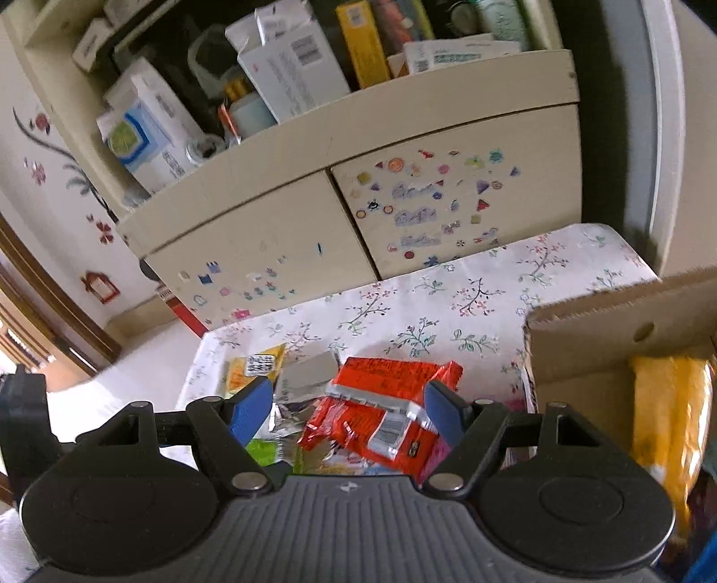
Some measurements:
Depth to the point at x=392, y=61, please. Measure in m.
Roughly 0.247 m from the viewpoint.

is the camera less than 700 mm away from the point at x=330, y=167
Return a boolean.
true

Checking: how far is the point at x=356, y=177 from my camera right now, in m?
Somewhere near 0.303 m.

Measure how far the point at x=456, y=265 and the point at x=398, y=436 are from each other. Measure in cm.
About 22.1 cm, straight-line.

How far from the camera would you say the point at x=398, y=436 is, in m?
Roughly 0.198 m.

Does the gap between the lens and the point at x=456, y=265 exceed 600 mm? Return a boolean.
false

